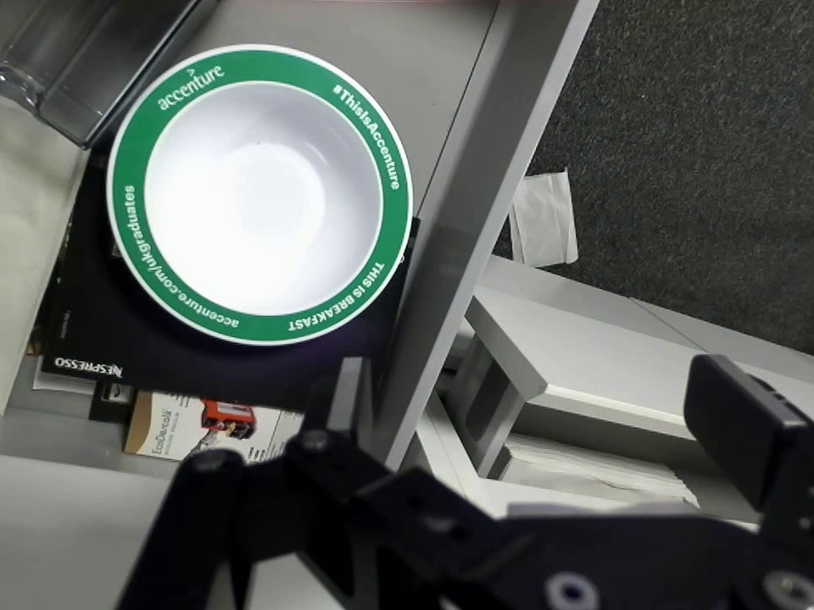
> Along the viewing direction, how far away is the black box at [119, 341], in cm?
Close to 35.7 cm.
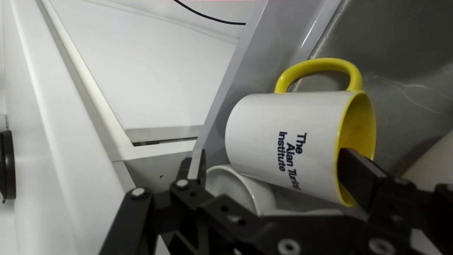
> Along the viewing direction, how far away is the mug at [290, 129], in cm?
Close to 16.8 cm.
